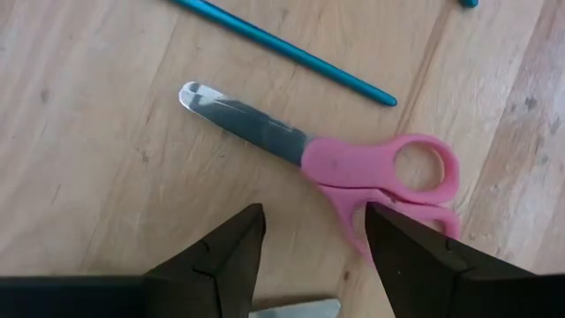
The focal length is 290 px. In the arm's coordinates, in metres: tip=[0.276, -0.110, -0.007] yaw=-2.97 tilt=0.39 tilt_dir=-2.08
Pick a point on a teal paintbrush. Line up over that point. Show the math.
Teal paintbrush: at (282, 49)
Where the gripper would land: (308, 209)
Gap right in the picture: about -0.011 m
Gap up in the picture: about 0.060 m
Picture right, in the arm's axes = (cos(yaw), sin(yaw)) = (cos(-2.97), sin(-2.97)) = (-0.985, -0.171)
Picture up, in the arm's axes = (-sin(yaw), cos(yaw)) = (0.171, -0.985)
Move = gap right * picture right + gap up * picture up = -0.011 * (-0.985, -0.171) + 0.060 * (0.171, -0.985) = (0.021, -0.057) m
New position = tip + move = (0.276, -0.110) + (0.021, -0.057) = (0.297, -0.167) m
Distance to move = sqrt(0.021^2 + (-0.057)^2) = 0.061 m
Lined up to begin with (within 0.02 m)? 0.061 >= 0.02, so no
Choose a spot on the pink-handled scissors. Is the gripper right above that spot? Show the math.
Pink-handled scissors: at (354, 163)
Where the gripper would land: (308, 209)
Gap right in the picture: about 0.015 m
Gap up in the picture: about 0.019 m
Picture right, in the arm's axes = (cos(yaw), sin(yaw)) = (cos(-2.97), sin(-2.97)) = (-0.985, -0.171)
Picture up, in the arm's axes = (-sin(yaw), cos(yaw)) = (0.171, -0.985)
Move = gap right * picture right + gap up * picture up = 0.015 * (-0.985, -0.171) + 0.019 * (0.171, -0.985) = (-0.012, -0.021) m
New position = tip + move = (0.276, -0.110) + (-0.012, -0.021) = (0.264, -0.131) m
Distance to move = sqrt((-0.012)^2 + (-0.021)^2) = 0.024 m
Lined up (within 0.02 m)? 0.024 >= 0.02, so no
